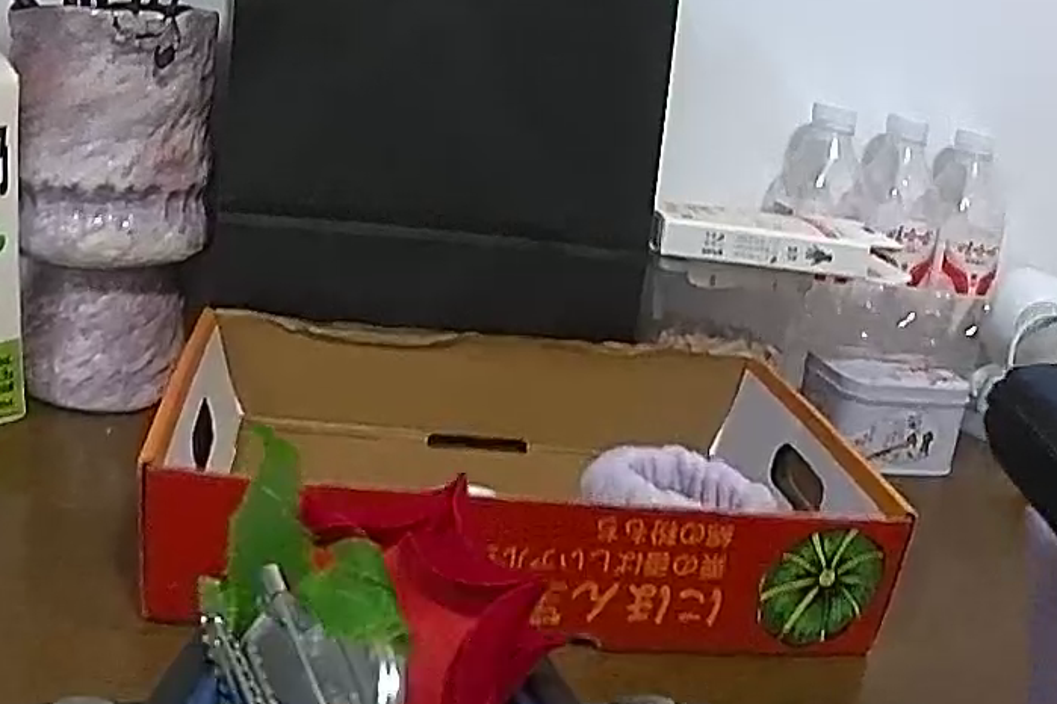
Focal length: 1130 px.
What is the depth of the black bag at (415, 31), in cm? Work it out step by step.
True size ≈ 25.0 cm
Edge pixels: (232, 10), (671, 61)
Apparent size = sqrt((671 - 232)^2 + (61 - 10)^2) = 442 px
Depth = focal length * true size / apparent size = 1130 * 25.0 / 442 = 63.9 cm
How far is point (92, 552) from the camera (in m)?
0.509
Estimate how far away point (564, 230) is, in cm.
64.4
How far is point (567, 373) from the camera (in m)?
0.656
